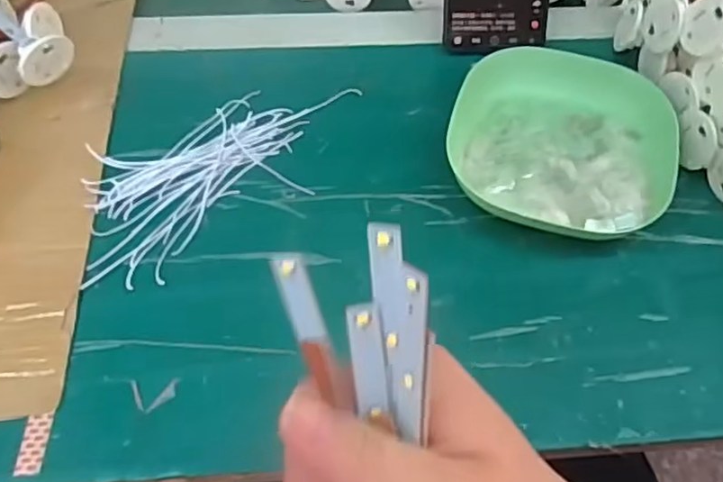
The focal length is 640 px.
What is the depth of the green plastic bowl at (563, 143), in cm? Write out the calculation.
Edge pixels: (445, 143), (680, 143)
Real size ~ 15.8 cm
Size in pixels = 680 - 445 = 235 px
Depth = focal length * real size / size in pixels = 640 * 15.8 / 235 = 43.0 cm
